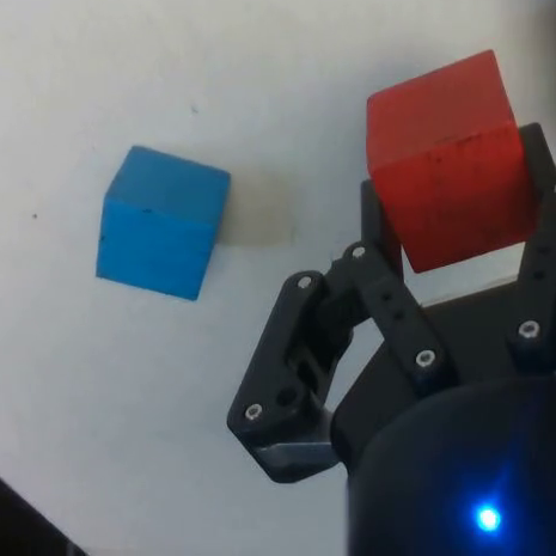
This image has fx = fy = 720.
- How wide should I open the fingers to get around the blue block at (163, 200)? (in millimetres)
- I'd say 50 millimetres.
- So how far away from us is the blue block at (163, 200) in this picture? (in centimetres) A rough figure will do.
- I'd say 34 centimetres.
